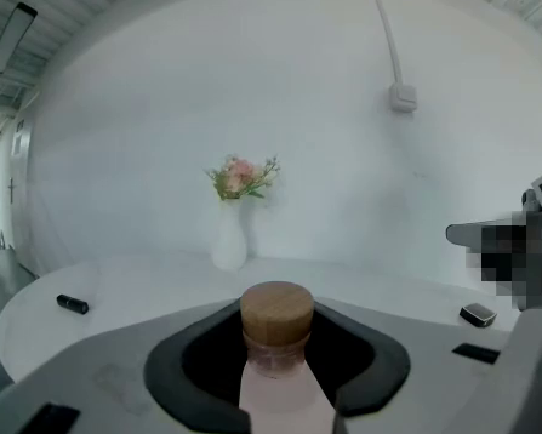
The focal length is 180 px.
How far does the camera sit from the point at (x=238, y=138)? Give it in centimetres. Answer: ~59.2 centimetres
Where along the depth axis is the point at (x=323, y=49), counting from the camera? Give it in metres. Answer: ~0.505 metres
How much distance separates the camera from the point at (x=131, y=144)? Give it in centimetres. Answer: ~66.6 centimetres
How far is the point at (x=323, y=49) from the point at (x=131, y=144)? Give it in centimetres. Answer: ~88.3 centimetres
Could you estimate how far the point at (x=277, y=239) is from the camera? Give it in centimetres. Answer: ~60.9 centimetres
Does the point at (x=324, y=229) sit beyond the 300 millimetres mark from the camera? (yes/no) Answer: yes
